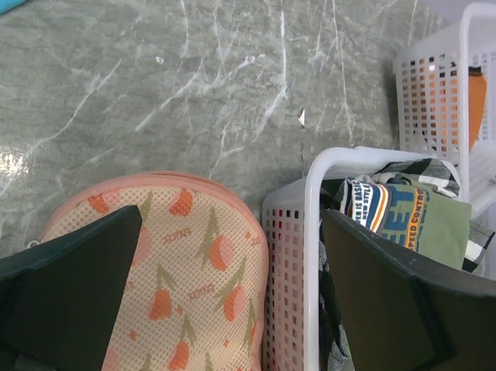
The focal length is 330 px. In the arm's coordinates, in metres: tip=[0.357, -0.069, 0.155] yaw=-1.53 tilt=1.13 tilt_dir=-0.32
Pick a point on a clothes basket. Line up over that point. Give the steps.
Clothes basket: at (290, 213)
Where the gripper would land: (147, 215)
Error right in the picture ≈ 0.109 m
Error up in the picture ≈ 0.003 m
Picture right, in the arm's axes = (cos(yaw), sin(yaw)) = (cos(-1.53), sin(-1.53)) = (0.041, -0.999)
Picture up, in the arm's axes = (-sin(yaw), cos(yaw)) = (0.999, 0.041)
Move = error right × picture right + error up × picture up = 0.109 × (0.041, -0.999) + 0.003 × (0.999, 0.041) = (0.007, -0.109) m
Target = tip + move = (0.357, -0.069) + (0.007, -0.109) = (0.364, -0.178) m
Distance to move = √(0.007² + (-0.109)²) = 0.109 m
Lined up before the move (within 0.02 m)? 0.109 ≥ 0.02, so no
